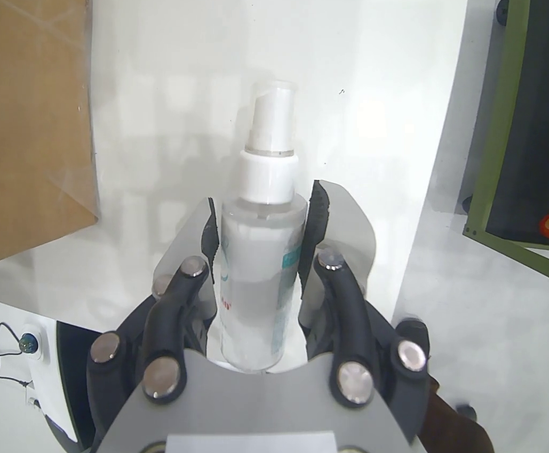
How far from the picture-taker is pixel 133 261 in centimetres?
24.4

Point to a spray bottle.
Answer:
(259,251)

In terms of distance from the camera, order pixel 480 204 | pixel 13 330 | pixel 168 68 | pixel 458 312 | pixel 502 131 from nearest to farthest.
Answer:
pixel 168 68 → pixel 502 131 → pixel 480 204 → pixel 458 312 → pixel 13 330

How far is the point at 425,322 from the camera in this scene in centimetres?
84.5

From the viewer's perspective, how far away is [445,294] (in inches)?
32.04

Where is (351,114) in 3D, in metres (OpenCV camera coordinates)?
(0.056, -0.082, 0.183)

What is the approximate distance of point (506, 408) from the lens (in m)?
0.90

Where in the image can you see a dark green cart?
(546,119)

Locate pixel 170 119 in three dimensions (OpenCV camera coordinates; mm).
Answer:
(-86, -87, 199)

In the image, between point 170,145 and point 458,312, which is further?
point 458,312

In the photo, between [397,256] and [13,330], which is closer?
[397,256]

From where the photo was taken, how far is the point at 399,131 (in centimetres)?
18.2

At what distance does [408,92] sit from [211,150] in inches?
6.10

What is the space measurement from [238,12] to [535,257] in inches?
23.43

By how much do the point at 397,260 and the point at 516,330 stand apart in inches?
38.73

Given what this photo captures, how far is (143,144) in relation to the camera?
0.683 feet

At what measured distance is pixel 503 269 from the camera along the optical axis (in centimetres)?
78.1

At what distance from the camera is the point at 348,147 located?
0.623ft

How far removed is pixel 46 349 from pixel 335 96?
756 millimetres
